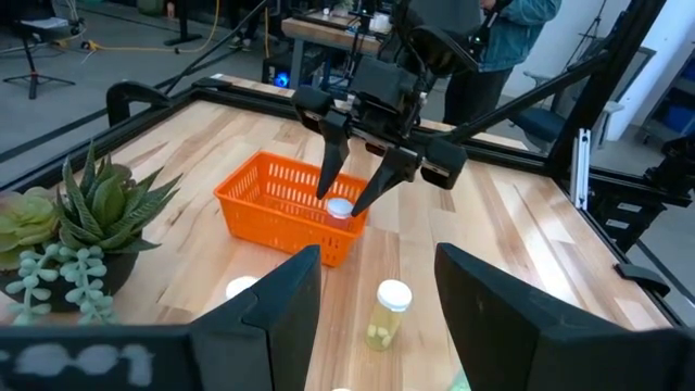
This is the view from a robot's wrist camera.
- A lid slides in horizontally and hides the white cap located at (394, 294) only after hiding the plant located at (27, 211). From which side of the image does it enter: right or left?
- left
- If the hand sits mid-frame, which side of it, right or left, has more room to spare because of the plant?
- right
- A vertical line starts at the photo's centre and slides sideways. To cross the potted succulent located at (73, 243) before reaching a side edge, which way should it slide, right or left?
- left
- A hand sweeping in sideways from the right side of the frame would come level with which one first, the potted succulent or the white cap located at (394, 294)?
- the white cap
